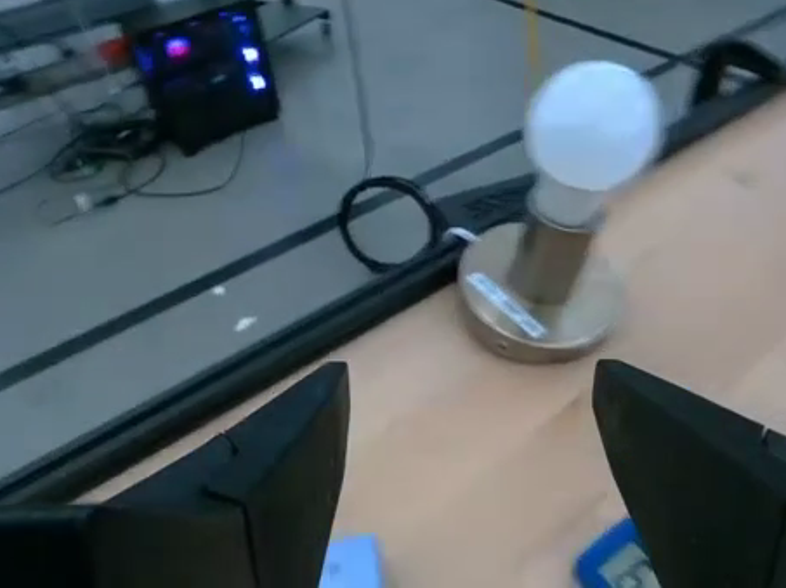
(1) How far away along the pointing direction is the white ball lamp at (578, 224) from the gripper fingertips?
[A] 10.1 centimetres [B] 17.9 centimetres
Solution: [B]
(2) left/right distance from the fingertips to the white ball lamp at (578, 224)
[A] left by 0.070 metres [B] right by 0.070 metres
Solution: [B]
